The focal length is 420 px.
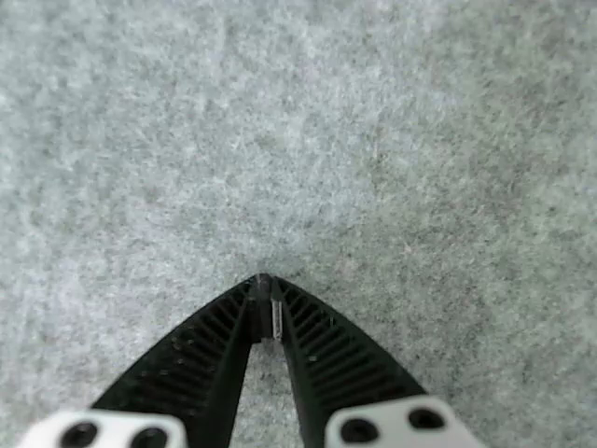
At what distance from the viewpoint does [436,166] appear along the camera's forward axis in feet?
0.378

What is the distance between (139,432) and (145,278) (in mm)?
54

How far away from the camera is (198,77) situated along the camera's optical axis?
11.3 cm

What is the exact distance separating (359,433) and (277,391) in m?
0.054

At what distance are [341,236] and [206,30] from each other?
2.58 inches

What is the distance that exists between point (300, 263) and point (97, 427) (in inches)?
2.48

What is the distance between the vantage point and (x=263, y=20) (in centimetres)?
11.1

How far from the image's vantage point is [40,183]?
0.116 metres

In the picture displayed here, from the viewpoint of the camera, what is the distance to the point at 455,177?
11.6 cm

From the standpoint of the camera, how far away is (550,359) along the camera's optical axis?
0.121m

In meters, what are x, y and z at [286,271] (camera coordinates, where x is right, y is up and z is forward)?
(0.000, -0.015, 0.118)

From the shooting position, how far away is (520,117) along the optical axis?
4.47 inches

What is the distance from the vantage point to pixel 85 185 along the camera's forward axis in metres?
0.116

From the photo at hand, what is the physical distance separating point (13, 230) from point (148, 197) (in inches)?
1.52

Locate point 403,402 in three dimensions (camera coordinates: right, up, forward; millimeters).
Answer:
(21, -33, 76)

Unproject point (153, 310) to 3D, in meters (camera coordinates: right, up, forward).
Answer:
(-0.038, -0.026, 0.119)

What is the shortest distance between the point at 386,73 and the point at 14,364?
132 mm

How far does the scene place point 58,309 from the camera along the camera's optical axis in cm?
11.9
